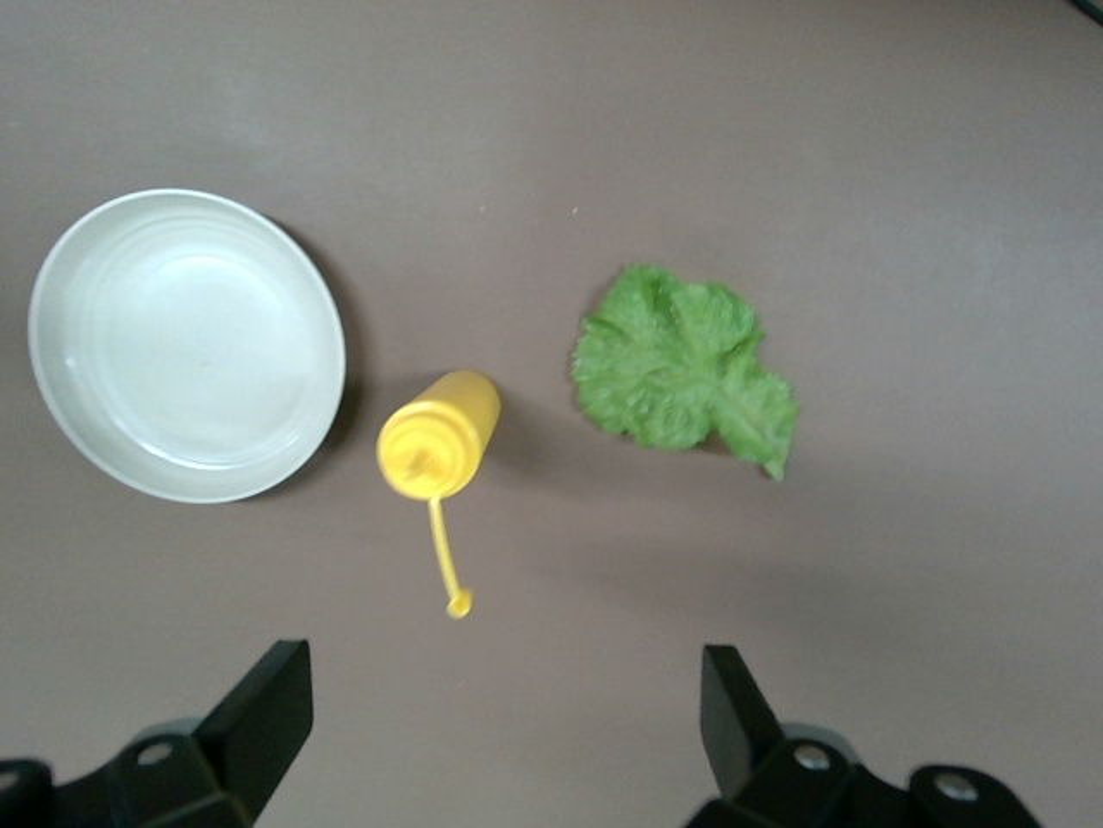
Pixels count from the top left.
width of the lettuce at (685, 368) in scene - 14.5 cm.
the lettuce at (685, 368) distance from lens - 42.8 cm.
